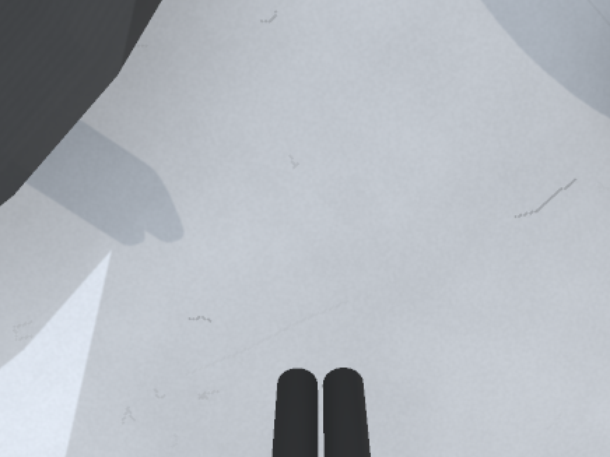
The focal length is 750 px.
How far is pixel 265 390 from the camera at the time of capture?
133 millimetres

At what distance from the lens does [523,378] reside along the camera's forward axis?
0.440 ft

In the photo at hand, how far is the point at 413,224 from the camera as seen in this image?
13.0cm

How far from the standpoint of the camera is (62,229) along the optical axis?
0.423 feet

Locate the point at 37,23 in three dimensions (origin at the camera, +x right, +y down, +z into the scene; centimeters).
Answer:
(-3.8, -2.9, 10.6)

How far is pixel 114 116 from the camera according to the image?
0.416 feet

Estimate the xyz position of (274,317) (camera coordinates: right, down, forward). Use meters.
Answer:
(-0.005, 0.016, 0.132)

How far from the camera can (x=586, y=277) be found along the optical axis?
0.13m

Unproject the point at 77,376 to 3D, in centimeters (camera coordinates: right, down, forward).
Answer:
(-4.0, 2.6, 13.2)

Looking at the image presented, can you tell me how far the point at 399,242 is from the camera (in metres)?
0.13

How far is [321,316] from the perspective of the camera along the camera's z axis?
0.433 feet

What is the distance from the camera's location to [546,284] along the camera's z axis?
0.434 ft
